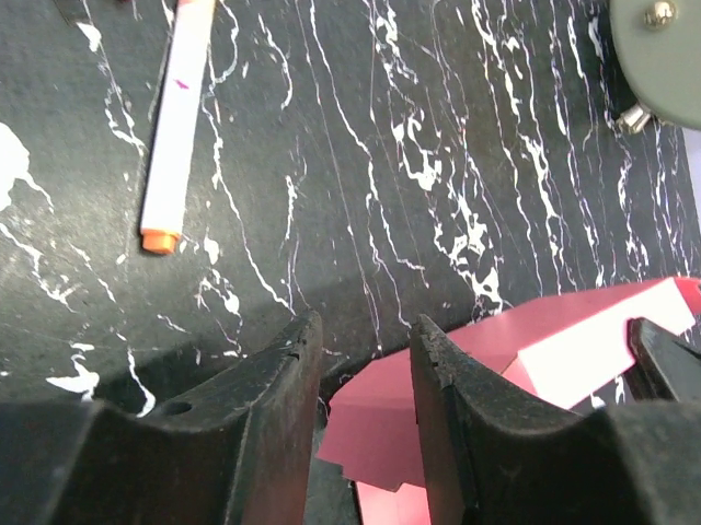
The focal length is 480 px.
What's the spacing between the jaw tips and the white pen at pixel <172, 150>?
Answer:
8.9 centimetres
